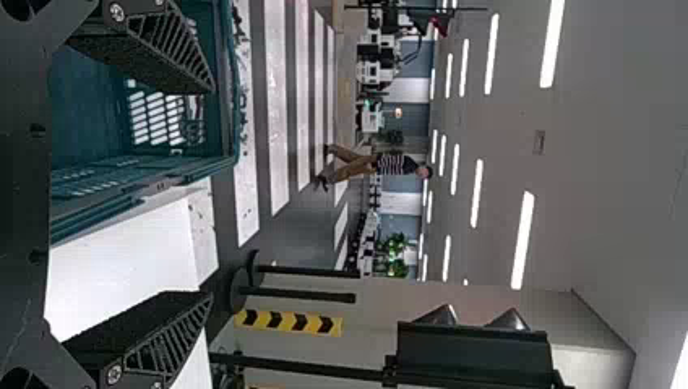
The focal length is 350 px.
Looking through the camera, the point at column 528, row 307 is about 9 feet away.
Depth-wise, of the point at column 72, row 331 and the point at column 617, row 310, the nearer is the point at column 72, row 331.
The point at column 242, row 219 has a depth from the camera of 9 feet.
